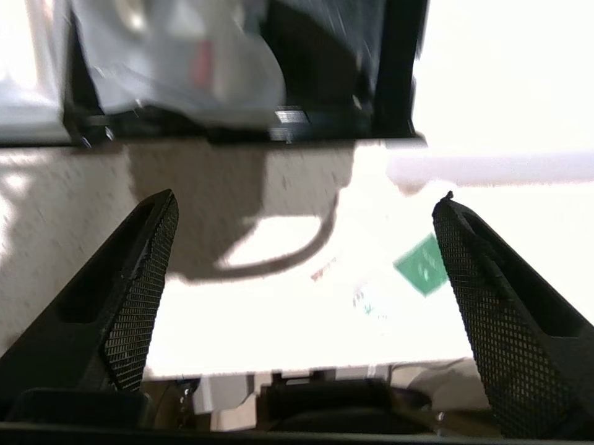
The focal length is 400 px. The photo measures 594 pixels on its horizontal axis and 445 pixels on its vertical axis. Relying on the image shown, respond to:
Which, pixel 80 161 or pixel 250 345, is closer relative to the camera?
pixel 80 161

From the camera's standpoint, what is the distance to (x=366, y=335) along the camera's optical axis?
275 millimetres

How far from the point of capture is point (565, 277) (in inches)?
10.80

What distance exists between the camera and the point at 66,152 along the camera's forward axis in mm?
201

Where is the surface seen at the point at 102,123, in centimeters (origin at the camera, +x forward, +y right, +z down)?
(16.8, -8.3, -4.3)

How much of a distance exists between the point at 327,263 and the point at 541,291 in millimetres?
156

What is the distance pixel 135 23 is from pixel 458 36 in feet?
0.50

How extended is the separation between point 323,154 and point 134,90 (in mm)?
101

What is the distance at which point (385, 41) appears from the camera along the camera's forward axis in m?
0.18

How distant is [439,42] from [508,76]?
0.04m

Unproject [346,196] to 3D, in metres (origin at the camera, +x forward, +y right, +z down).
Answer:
(0.231, 0.028, -0.015)

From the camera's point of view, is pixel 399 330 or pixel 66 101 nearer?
pixel 66 101

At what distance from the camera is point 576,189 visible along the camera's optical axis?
0.831 ft

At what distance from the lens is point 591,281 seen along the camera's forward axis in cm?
27.9

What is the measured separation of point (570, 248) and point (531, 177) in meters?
0.06

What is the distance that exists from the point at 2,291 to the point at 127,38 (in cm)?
17.3

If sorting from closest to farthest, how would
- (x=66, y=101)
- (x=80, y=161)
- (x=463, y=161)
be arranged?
(x=66, y=101), (x=80, y=161), (x=463, y=161)

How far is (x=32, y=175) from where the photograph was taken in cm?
20.3

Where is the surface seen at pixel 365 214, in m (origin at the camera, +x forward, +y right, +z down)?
(0.237, 0.040, -0.005)

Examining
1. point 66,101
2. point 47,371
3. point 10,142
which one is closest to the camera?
point 47,371

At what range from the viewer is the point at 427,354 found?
287 mm

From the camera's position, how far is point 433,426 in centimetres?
44.0

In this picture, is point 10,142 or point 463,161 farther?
point 463,161
